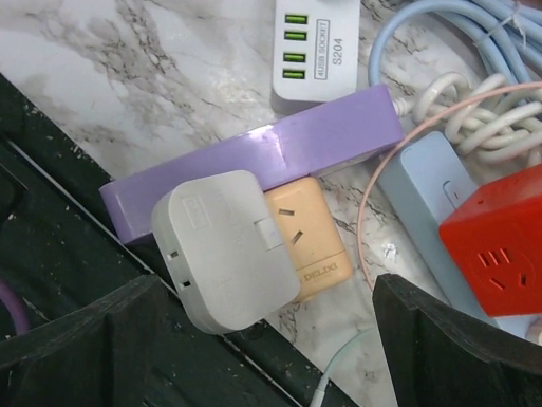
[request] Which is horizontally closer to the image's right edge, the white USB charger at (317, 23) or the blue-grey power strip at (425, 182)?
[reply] The blue-grey power strip.
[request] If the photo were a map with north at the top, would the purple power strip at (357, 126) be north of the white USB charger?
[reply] No.
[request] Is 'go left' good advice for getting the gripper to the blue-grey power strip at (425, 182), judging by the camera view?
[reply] No.
